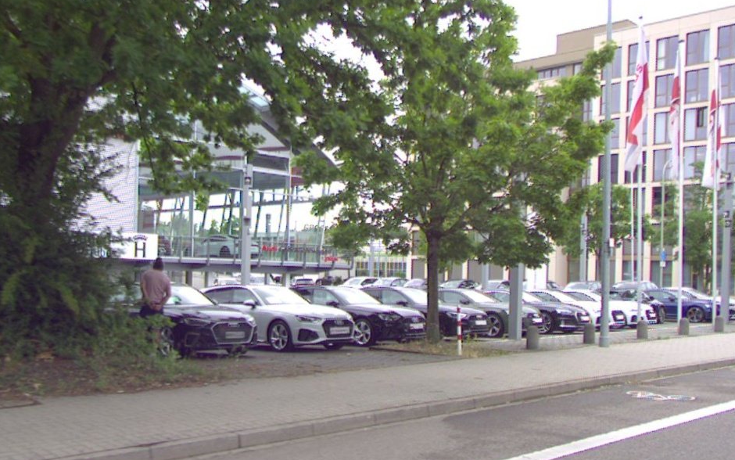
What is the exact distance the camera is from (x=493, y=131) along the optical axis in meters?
14.2

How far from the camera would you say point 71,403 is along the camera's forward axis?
7750 millimetres

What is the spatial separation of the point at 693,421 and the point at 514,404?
2.01 m

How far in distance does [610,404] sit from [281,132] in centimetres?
563

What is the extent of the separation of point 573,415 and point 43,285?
6.56m

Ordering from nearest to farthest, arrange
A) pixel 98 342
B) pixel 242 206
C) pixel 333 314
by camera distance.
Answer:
pixel 98 342 → pixel 333 314 → pixel 242 206

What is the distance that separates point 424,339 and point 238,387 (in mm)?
8048

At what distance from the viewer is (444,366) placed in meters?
13.0

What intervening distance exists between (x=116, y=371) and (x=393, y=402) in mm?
3343

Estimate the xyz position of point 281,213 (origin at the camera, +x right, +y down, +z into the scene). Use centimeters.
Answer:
(-465, -84, 4168)

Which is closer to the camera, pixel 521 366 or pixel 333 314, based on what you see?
pixel 521 366

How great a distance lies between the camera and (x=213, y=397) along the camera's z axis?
8701 millimetres

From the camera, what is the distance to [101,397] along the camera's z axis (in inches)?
323

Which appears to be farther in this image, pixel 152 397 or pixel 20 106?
pixel 20 106

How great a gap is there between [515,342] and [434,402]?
32.8 ft

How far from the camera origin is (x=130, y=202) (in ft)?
102

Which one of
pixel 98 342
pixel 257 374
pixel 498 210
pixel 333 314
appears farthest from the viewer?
pixel 498 210

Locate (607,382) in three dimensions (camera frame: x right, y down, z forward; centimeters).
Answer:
(376, 236, 1307)

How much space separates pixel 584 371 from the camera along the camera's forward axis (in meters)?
13.4

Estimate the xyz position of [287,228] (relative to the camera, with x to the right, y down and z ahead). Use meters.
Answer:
(-3.97, -0.09, 38.28)

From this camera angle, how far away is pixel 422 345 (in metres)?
16.0

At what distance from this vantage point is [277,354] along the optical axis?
47.3 ft

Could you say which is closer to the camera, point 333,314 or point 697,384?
point 697,384
